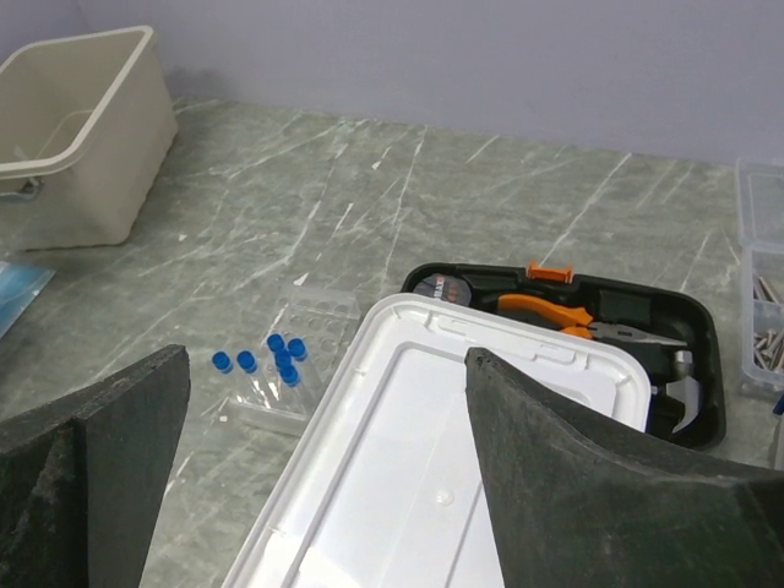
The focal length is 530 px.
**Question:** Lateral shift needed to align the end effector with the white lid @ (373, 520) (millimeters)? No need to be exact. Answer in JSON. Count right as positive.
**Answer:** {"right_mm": 25}

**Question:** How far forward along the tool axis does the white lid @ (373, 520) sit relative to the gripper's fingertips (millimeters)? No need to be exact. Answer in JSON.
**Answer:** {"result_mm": 33}

